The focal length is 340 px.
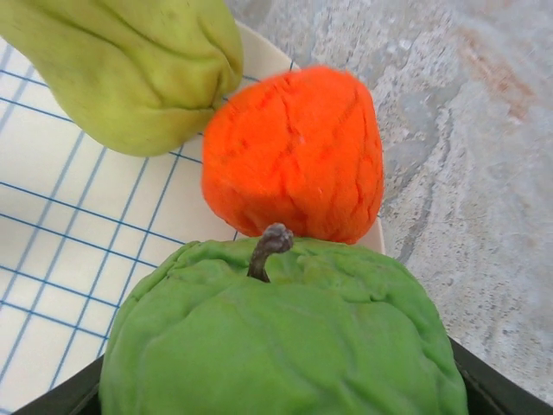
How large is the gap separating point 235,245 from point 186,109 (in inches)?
2.21

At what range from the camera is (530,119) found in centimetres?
16.4

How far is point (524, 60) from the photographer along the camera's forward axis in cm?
17.1

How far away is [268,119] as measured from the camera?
95 mm

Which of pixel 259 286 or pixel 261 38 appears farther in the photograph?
pixel 261 38

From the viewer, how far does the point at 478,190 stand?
156 millimetres

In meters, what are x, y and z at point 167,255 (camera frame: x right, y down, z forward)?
(-0.047, 0.020, 0.140)

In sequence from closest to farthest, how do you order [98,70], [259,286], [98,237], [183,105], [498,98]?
[259,286] < [98,70] < [183,105] < [98,237] < [498,98]

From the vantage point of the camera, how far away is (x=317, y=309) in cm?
6.2

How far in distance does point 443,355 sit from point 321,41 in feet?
0.51

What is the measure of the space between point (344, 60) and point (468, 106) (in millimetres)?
65

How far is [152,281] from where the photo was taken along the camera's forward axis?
75mm

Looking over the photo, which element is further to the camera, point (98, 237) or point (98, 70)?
point (98, 237)

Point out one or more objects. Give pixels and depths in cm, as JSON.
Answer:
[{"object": "yellow-green fruit", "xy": [130, 69], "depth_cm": 9.7}, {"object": "green fruit", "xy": [276, 346], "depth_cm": 5.5}, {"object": "orange fruit", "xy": [294, 156], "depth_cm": 9.1}]

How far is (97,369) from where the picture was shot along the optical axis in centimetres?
6.5

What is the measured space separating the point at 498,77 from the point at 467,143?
0.136ft

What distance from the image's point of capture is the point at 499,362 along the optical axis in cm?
14.1

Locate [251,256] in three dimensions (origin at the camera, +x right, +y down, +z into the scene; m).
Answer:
(-0.007, 0.011, 0.080)
